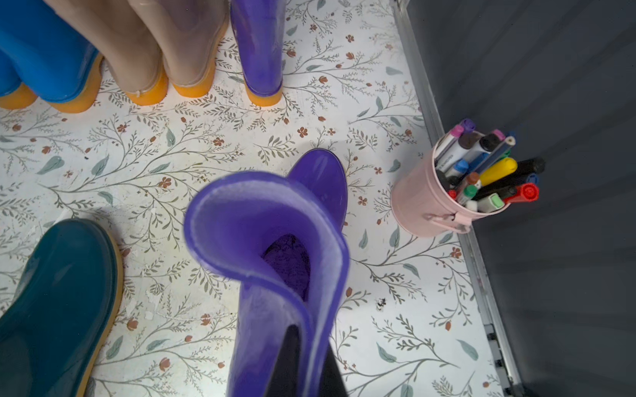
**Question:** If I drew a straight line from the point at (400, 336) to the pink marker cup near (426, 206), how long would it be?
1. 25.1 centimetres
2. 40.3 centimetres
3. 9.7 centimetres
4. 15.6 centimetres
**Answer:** 4.

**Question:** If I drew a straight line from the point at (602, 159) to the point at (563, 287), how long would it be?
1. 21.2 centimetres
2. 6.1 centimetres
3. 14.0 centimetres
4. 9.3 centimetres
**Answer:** 3.

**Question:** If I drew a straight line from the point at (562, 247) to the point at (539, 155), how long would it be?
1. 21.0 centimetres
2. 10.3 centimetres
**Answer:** 2.

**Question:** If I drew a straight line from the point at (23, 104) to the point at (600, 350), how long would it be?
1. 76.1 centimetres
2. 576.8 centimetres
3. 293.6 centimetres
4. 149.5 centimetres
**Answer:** 1.

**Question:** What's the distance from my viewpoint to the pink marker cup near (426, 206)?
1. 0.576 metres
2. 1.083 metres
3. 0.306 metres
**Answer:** 3.

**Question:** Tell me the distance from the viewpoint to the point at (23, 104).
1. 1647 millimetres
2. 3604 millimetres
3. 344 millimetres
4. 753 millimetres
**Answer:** 3.

